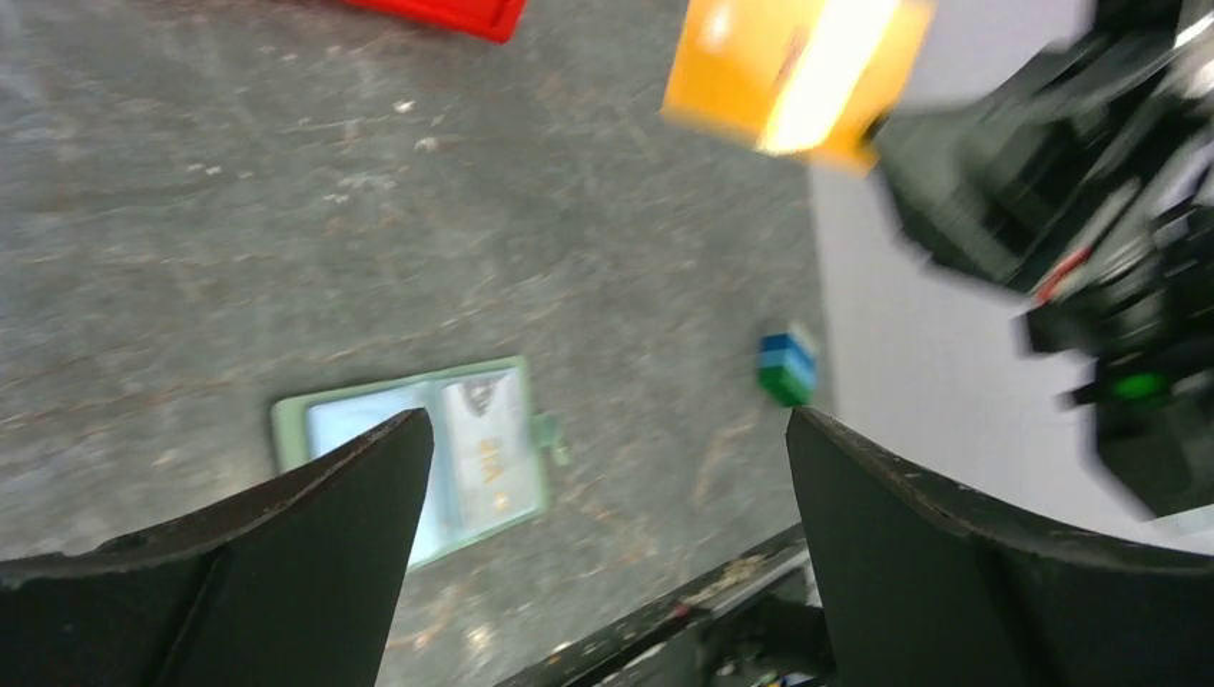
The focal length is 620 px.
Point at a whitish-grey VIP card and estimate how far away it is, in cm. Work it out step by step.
Pixel: (498, 493)
Edge pixels: (479, 376), (504, 523)
Size in the image = √((504 - 479)² + (523 - 376)²) = 149 px
Actual size ≈ 9.1 cm
Depth = focal length · actual size / size in the image = 620 · 9.1 / 149 = 37.9 cm
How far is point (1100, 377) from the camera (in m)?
0.303
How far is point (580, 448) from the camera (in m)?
0.446
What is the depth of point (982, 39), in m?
0.716
